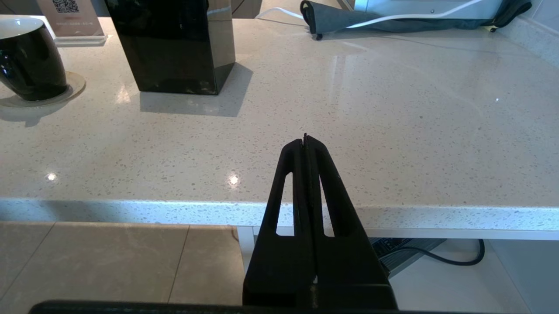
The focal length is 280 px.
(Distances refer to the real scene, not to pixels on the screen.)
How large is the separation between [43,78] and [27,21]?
0.09 meters

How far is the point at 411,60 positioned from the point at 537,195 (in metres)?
0.34

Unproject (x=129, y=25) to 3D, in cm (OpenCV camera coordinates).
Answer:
(-21.2, -18.3, 38.5)

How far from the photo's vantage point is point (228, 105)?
432mm

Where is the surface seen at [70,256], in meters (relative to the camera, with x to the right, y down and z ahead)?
(-0.884, 0.407, 1.152)

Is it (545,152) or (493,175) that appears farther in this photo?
(545,152)

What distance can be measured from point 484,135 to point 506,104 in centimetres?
11.9

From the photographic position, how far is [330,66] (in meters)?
0.54

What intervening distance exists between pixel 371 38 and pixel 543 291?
1.13 metres

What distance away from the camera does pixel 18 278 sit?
1.09 meters

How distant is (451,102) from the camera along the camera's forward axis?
0.46 metres

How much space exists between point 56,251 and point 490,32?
1689 millimetres

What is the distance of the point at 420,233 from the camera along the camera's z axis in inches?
12.93

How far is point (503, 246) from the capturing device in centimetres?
115.8

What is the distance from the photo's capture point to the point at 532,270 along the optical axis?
1.07 metres

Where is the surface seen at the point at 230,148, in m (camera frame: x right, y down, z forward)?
(-0.068, -0.013, 0.361)

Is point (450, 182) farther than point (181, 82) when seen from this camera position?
No

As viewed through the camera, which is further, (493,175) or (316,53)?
(316,53)

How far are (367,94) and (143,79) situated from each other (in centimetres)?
36.1

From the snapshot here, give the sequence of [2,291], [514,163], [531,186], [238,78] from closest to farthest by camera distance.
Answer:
[531,186] < [514,163] < [238,78] < [2,291]

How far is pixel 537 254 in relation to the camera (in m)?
1.04

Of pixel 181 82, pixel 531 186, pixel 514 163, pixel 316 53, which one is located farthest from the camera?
pixel 316 53

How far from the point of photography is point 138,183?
31.4cm
